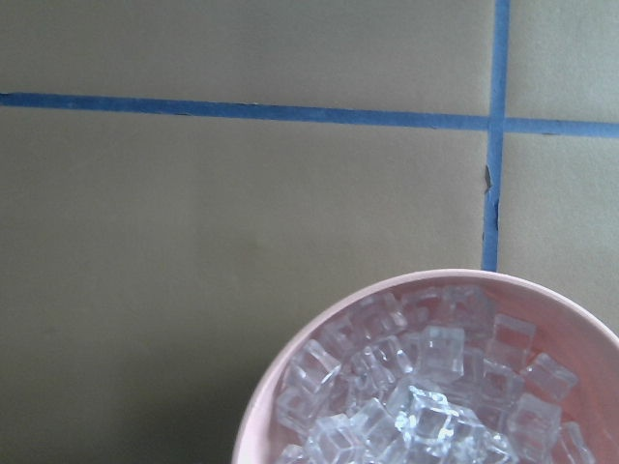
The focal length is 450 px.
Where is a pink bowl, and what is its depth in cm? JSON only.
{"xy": [571, 333], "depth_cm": 22.5}
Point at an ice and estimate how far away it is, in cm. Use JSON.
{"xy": [546, 374], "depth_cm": 24.8}
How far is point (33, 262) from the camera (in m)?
0.302
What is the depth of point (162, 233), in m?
0.303
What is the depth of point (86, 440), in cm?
29.8
